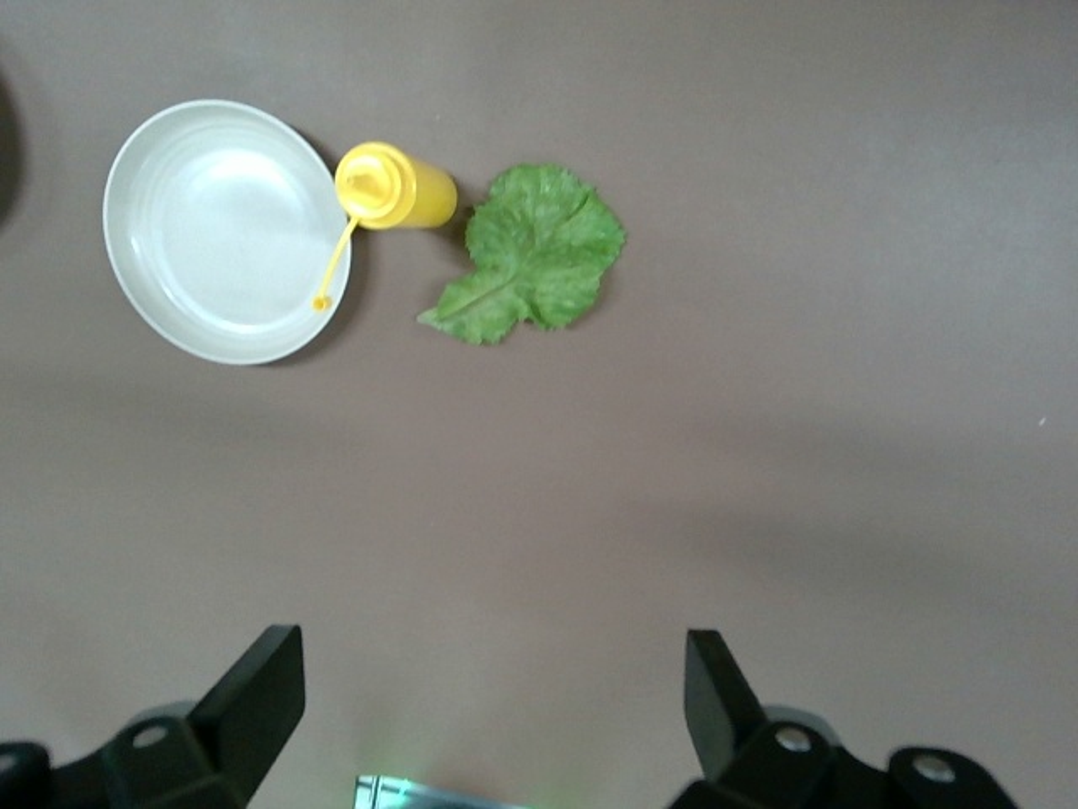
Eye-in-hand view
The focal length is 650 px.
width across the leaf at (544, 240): 10.9 centimeters
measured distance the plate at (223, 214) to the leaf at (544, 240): 26.0 centimeters
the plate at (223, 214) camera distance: 51.9 centimeters
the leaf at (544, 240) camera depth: 49.5 centimeters
